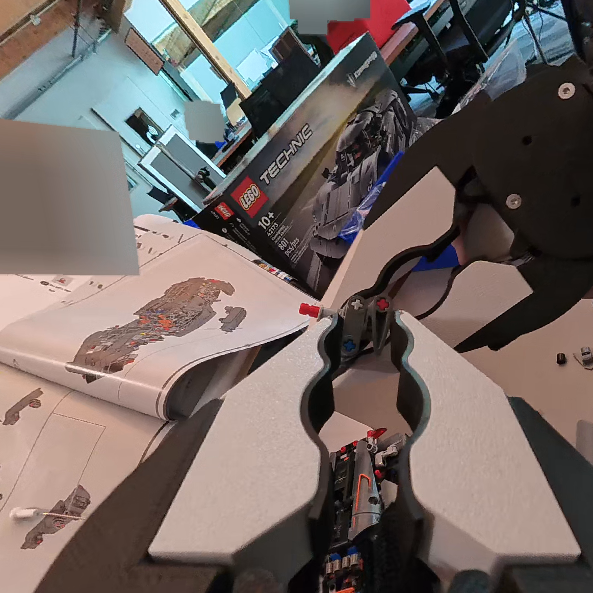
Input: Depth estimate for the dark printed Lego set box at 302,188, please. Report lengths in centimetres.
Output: Somewhere near 64.2 cm.
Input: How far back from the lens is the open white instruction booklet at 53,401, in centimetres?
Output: It's roughly 38.4 cm from the lens.
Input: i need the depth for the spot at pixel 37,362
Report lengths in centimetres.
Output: Its depth is about 39.7 cm.
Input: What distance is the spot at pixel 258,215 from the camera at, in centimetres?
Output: It's 60.6 cm away.
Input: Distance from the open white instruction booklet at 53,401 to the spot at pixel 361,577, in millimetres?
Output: They're about 298 mm apart.
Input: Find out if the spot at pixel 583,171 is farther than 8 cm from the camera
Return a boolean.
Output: true
